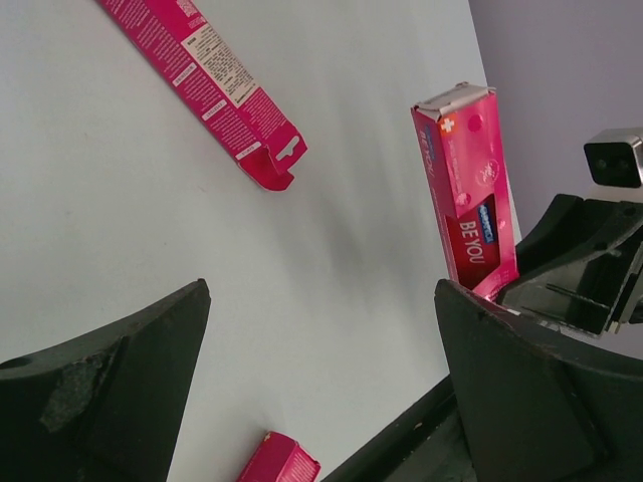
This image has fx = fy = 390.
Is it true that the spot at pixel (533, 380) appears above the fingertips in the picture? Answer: No.
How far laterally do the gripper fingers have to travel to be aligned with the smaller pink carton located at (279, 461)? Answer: Best guess: 3.0 cm to the left.
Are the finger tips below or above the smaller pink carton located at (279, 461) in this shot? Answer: In the shot, the finger tips are above the smaller pink carton located at (279, 461).
